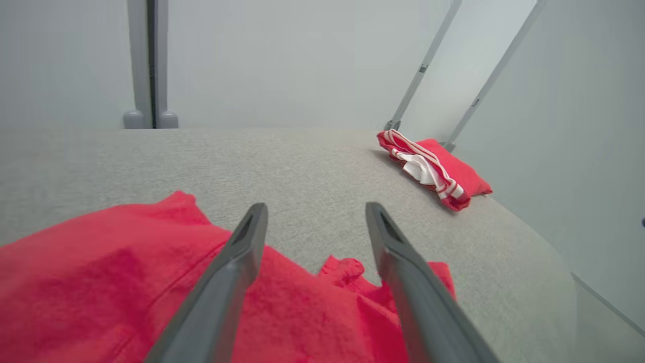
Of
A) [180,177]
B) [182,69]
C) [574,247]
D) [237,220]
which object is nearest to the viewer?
[237,220]

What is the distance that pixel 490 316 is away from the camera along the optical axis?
231mm

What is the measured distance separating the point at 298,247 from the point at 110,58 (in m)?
0.567

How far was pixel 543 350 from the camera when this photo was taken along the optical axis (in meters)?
0.225

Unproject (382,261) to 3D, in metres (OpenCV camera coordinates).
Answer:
(0.020, 0.023, 0.084)

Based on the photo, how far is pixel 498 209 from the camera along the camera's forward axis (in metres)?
0.453

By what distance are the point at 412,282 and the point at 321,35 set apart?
0.794 m

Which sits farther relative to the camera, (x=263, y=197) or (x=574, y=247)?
(x=574, y=247)

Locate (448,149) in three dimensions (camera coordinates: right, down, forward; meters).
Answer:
(0.617, -0.213, 1.204)

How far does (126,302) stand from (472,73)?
4.555ft

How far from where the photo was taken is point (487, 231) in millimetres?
360

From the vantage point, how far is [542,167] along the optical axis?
912 millimetres

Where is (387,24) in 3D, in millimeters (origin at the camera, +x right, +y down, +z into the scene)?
(218, -565, 814)

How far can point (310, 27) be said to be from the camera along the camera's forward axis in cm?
66.6

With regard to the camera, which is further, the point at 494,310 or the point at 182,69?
the point at 182,69

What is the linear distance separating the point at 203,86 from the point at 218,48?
9.7 centimetres

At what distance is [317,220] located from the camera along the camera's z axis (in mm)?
247

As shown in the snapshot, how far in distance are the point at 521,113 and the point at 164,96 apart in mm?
1221

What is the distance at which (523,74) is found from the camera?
0.927m

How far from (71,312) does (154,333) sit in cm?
3.0

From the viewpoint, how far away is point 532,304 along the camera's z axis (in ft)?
0.890

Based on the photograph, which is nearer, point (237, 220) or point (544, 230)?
point (237, 220)

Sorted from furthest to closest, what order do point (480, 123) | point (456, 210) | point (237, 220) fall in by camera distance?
1. point (480, 123)
2. point (456, 210)
3. point (237, 220)
